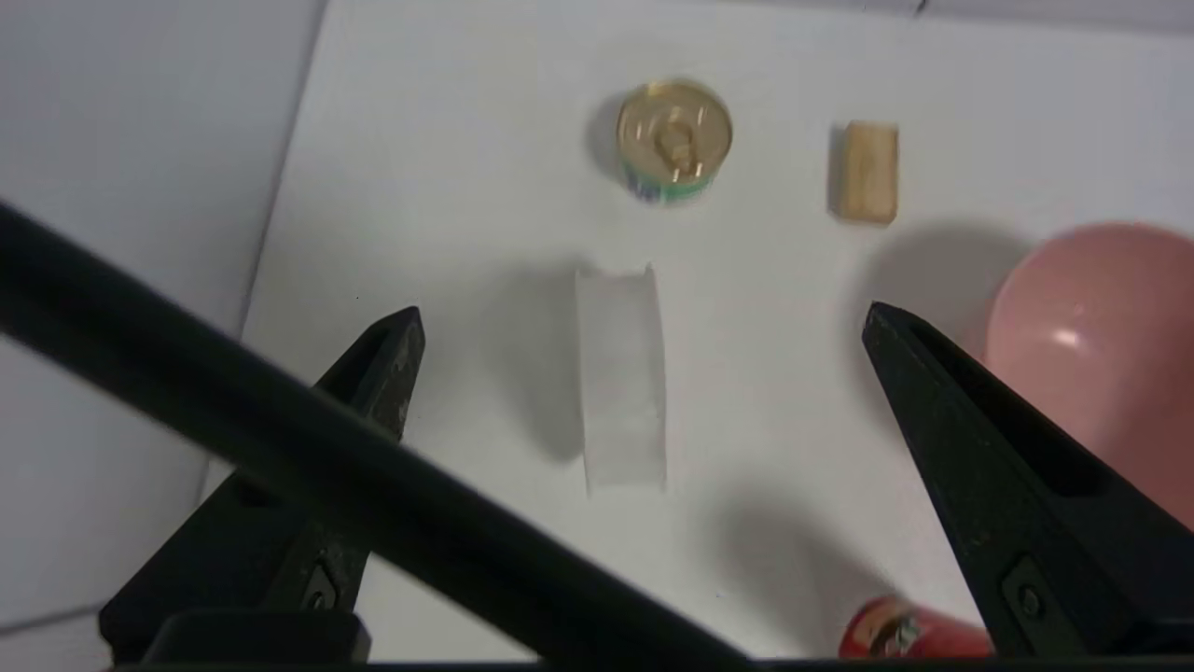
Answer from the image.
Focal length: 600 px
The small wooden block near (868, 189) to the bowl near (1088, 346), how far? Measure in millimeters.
148 millimeters
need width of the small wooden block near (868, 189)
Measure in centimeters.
3.3 centimeters
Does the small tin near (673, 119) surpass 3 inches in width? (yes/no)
No
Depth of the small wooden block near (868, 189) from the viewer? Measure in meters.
0.354 meters
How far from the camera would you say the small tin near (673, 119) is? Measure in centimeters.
34.4 centimeters
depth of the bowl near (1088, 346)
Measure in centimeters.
33.2 centimeters
